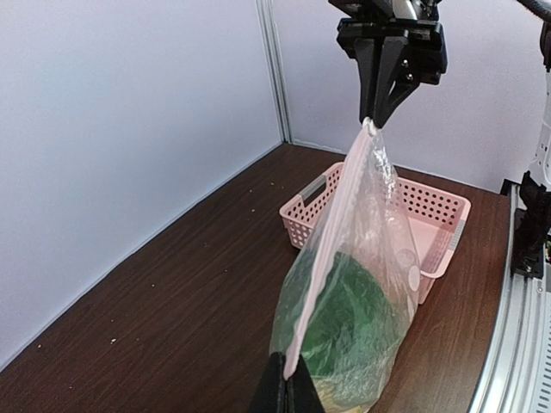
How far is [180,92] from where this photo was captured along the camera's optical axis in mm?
629

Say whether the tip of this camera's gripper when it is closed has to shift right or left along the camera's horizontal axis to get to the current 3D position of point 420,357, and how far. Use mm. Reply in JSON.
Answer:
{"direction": "right", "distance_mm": 190}

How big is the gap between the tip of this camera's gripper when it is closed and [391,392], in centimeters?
31.2

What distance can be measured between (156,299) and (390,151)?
701 mm

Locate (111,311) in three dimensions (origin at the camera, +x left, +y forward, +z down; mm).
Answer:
(338, 482, 190)

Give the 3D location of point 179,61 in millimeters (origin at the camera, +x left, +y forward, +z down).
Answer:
(247, 598, -369)

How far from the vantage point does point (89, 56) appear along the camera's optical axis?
431 mm

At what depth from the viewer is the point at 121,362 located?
393 mm

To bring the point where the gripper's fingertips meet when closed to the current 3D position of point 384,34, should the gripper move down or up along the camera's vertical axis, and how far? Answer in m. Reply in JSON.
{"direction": "up", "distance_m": 0.207}

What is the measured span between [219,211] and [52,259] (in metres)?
0.409

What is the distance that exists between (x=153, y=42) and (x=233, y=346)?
63.9cm

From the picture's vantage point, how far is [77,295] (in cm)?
52.9

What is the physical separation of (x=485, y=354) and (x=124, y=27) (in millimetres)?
880

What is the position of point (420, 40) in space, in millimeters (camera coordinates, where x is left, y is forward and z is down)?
(-120, 202, -153)

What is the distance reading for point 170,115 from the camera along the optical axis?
62.9cm

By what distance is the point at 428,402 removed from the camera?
0.286 metres

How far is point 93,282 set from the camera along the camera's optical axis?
1.813 ft

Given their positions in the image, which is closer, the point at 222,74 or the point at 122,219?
the point at 122,219

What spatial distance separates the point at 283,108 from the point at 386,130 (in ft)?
1.155

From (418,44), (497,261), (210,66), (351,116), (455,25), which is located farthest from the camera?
(351,116)

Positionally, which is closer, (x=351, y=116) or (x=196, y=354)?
(x=196, y=354)

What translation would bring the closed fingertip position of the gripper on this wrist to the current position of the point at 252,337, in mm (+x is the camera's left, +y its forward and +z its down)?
(47, 319, 133)

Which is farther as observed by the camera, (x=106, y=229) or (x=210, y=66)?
(x=210, y=66)

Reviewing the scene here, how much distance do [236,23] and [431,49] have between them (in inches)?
26.55

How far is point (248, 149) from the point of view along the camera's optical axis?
34.00 inches

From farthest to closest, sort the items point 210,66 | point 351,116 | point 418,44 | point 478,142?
point 351,116 > point 210,66 > point 478,142 > point 418,44

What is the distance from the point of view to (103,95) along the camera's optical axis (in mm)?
486
